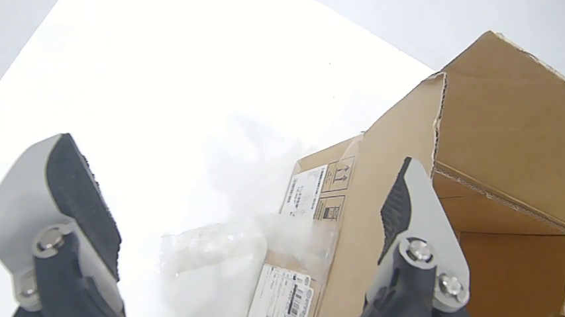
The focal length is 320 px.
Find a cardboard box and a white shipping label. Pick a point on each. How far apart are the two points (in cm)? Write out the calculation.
Cardboard box: at (529, 165), depth ≈ 28.8 cm
White shipping label: at (305, 186), depth ≈ 38.1 cm
Offset across the image ≈ 20.0 cm
Depth offset = 38.1 − 28.8 = 9.3 cm
Straight-line distance = √(offset across the image² + depth offset²) = √(20.0² + 9.3²) = 22.1 cm
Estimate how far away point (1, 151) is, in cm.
35.1
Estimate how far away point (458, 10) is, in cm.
151.2
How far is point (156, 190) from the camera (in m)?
0.387
